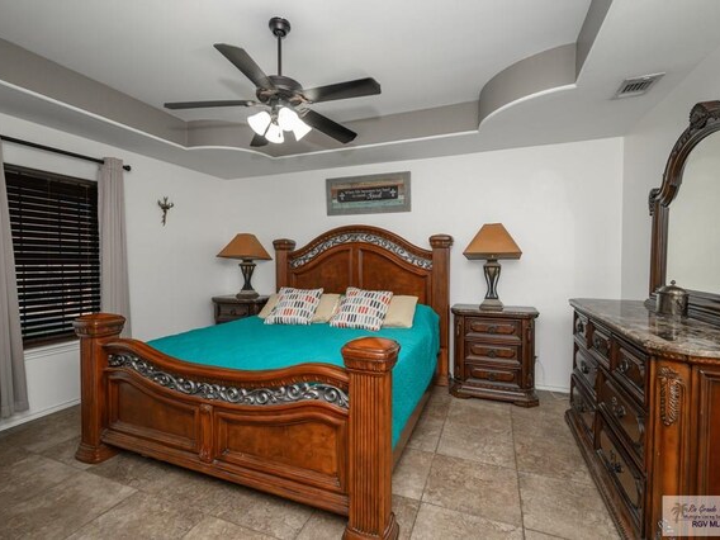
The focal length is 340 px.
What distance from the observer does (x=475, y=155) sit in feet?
11.4

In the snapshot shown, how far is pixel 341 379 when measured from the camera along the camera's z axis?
4.98ft

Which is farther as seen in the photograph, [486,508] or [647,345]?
[486,508]

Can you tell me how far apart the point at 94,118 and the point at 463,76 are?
287 cm

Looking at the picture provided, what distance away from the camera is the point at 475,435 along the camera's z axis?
2477mm

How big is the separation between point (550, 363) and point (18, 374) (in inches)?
176

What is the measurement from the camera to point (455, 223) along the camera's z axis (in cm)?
356

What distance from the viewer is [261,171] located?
4160 millimetres

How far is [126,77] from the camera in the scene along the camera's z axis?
2.56m

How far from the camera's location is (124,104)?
2.81 meters

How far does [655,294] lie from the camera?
211cm

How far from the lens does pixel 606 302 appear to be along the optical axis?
7.95 feet

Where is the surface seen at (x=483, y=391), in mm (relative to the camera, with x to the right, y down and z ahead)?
(1105, 1089, 3080)

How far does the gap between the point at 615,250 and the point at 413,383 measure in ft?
7.75

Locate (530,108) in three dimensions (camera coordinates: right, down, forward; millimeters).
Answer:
(1228, -1167, 2489)

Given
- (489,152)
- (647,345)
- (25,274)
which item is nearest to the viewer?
(647,345)

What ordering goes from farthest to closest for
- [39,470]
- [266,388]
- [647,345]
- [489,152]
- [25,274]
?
[489,152]
[25,274]
[39,470]
[266,388]
[647,345]

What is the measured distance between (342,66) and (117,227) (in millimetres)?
2470

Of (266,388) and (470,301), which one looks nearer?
(266,388)

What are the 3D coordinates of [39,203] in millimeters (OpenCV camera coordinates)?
(-2600, -539, 2683)

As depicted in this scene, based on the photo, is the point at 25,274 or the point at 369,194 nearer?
the point at 25,274

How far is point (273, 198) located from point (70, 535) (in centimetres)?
349

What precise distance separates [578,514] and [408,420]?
0.93 m
